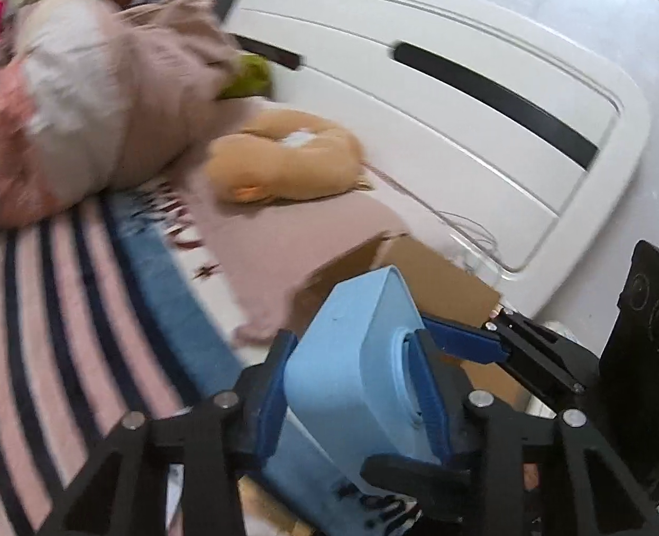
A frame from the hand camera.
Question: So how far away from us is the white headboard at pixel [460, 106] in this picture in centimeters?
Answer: 59.5 cm

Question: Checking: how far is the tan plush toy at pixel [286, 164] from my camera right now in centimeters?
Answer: 50.5 cm

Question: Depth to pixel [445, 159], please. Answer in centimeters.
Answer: 64.5 cm

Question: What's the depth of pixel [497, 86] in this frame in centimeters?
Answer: 53.2 cm

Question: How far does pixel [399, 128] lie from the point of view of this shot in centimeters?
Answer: 69.8 cm

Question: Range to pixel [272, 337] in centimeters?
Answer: 38.9 cm

